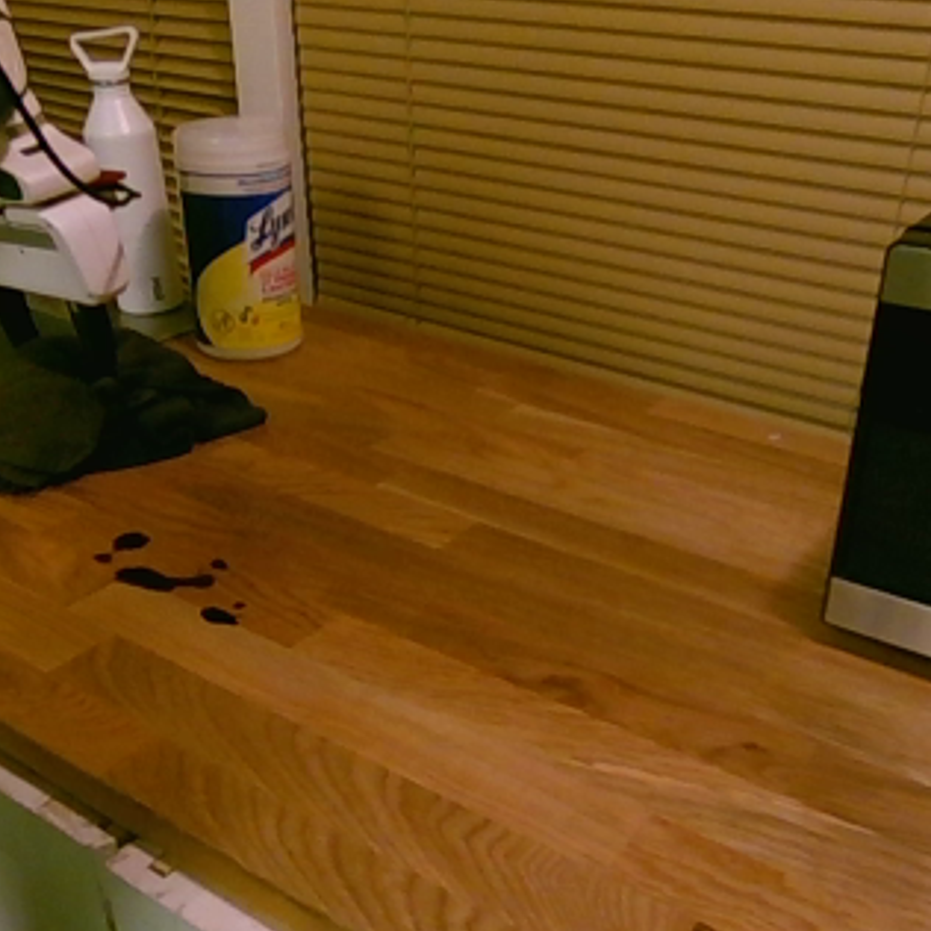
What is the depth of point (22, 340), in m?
0.965
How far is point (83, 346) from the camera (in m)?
0.905
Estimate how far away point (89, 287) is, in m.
0.843
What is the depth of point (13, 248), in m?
0.879
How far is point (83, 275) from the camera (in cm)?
83.7
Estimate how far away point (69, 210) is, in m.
0.825
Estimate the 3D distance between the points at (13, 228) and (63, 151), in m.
0.076
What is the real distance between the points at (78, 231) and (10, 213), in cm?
5.4
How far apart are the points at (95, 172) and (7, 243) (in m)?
0.099
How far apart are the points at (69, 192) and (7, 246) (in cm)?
9.1
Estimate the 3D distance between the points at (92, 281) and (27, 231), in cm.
6.8
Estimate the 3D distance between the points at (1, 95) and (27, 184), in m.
0.072
